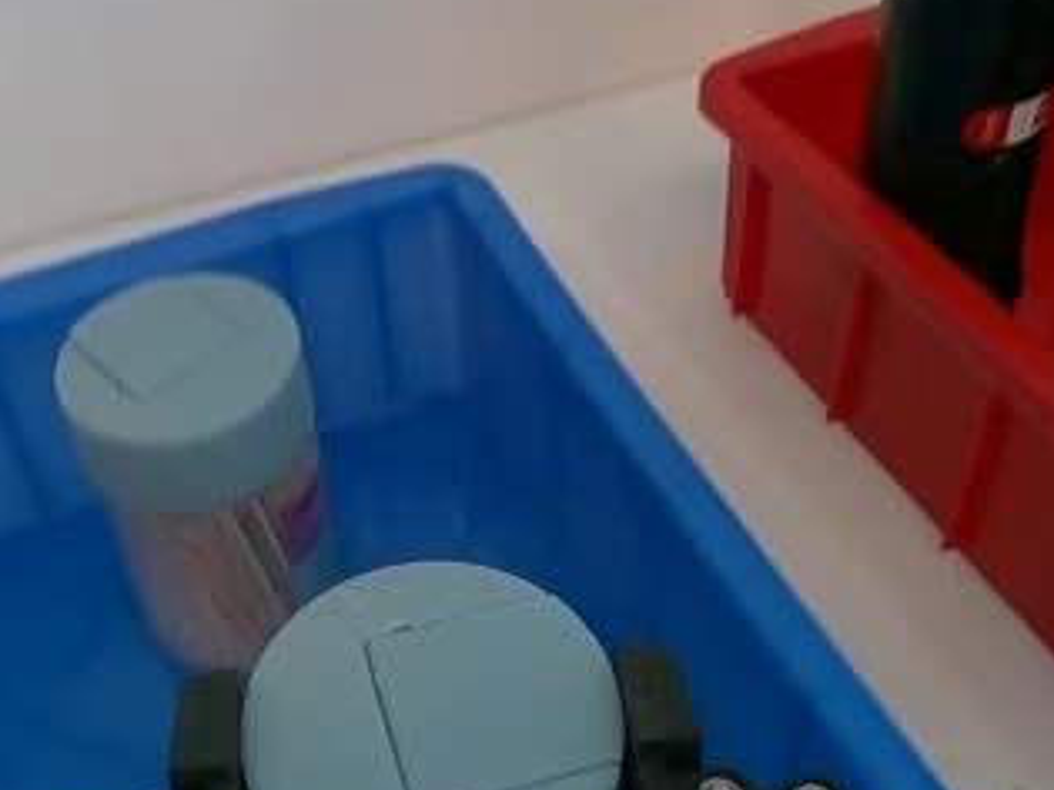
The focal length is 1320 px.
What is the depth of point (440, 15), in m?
0.419
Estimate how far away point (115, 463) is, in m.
0.246
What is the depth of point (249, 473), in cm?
25.2
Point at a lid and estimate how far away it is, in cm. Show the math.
Location: (182, 379)
Edges: (73, 430), (301, 354)
Size in pixels = √((301 - 73)² + (430 - 354)²) = 240 px
Real size ≈ 4.5 cm
Depth = focal length · real size / size in pixels = 1320 · 4.5 / 240 = 24.8 cm
